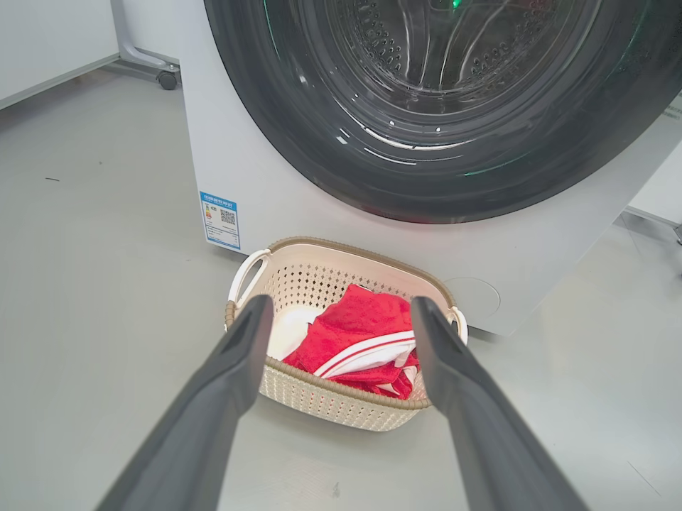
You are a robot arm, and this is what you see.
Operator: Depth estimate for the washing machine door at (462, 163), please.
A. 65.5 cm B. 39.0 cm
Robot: B. 39.0 cm
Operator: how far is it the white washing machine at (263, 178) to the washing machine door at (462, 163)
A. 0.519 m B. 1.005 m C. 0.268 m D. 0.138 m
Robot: C. 0.268 m
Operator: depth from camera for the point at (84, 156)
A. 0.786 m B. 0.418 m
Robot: A. 0.786 m
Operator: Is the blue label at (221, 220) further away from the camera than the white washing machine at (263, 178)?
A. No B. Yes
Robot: B. Yes
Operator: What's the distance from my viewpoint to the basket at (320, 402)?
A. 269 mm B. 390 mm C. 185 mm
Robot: B. 390 mm
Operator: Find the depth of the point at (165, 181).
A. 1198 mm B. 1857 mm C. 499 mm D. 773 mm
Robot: D. 773 mm
